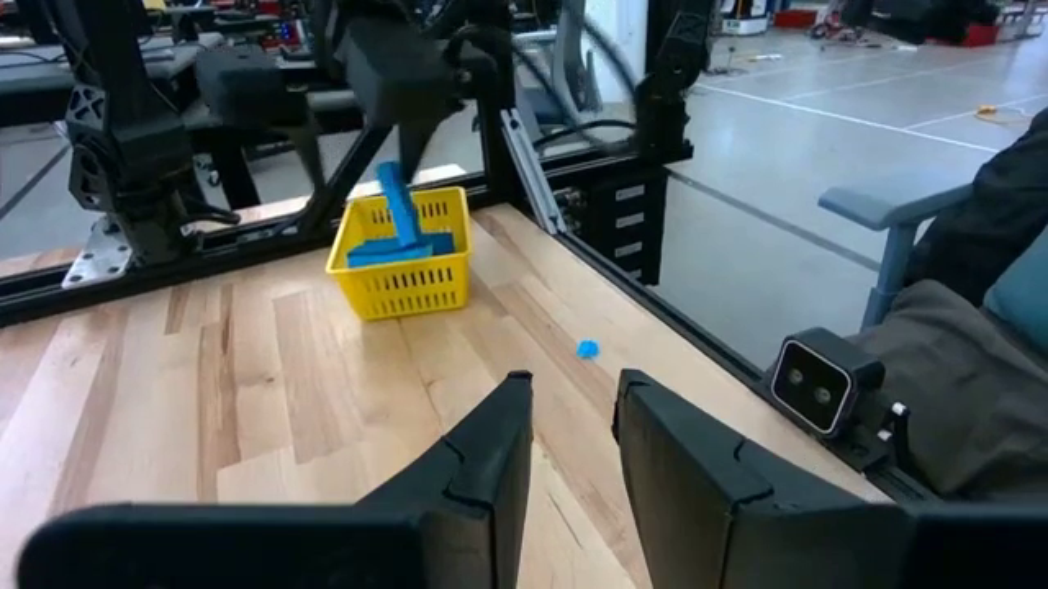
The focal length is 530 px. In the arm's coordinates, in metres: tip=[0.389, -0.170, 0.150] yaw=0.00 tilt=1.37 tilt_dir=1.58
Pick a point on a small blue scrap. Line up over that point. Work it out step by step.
Small blue scrap: pixel (588, 347)
Spot straight below the gripper: below the picture
Error right in the picture: about 0.023 m
Error up in the picture: about 0.226 m
Picture right, in the arm's axes = (cos(yaw), sin(yaw)) = (cos(0.00), sin(0.00)) = (1.000, 0.000)
Picture up, in the arm's axes = (-sin(yaw), cos(yaw)) = (0.000, 1.000)
Move = error right * picture right + error up * picture up = 0.023 * (1.000, 0.000) + 0.226 * (0.000, 1.000) = (0.023, 0.226) m
Goal = tip + move = (0.389, -0.170) + (0.023, 0.226) = (0.412, 0.056) m
Distance to move = sqrt(0.023^2 + 0.226^2) = 0.227 m
Lined up before moving (within 0.02 m)? 0.227 >= 0.02, so no
